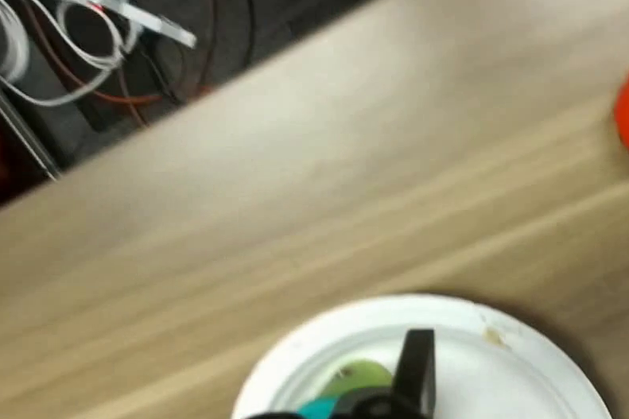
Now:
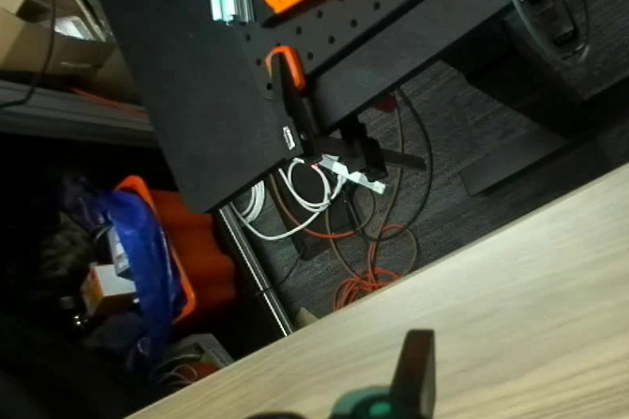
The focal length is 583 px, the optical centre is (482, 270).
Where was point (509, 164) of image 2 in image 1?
hidden
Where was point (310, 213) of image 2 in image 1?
[97, 70]
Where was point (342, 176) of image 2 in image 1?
[136, 23]
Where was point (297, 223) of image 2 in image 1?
[79, 82]
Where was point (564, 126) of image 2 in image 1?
out of view
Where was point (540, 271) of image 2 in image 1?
[451, 48]
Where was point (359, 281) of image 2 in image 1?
hidden
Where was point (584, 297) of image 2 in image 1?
[505, 79]
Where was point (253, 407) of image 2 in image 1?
[67, 252]
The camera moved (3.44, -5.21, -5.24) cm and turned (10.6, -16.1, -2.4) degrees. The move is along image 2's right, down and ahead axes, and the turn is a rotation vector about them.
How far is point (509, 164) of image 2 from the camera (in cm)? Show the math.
Same point in image 1: hidden, so can't triangulate
Depth by eye ≈ 140.7 cm
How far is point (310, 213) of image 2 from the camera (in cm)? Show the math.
Same point in image 1: (97, 70)
Lens distortion: small
Without the rotation = (97, 70) rotated by (-10.6, 16.1, 2.4) degrees = (316, 192)
Shift in y = 192 - 213 = -21 px
Pixels from centre = 192 - 270 = -78 px
Depth = (focal length × move down - pixels from centre × move ahead) / shift = (583 × (-5.21) - (-78) × (-5.24)) / (-21) = (-3037.43 - 408.72) / (-21) = -3446.15 / (-21) = 164.1 cm
